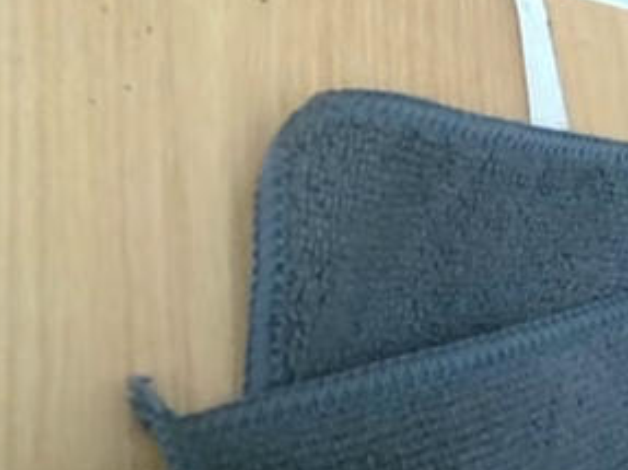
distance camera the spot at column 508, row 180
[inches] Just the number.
6.4

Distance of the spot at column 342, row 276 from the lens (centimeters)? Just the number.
14.3

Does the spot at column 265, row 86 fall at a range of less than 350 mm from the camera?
yes

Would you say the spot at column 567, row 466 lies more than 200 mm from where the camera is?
no

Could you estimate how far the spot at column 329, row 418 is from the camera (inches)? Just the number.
5.4

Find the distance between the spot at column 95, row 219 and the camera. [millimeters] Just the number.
139

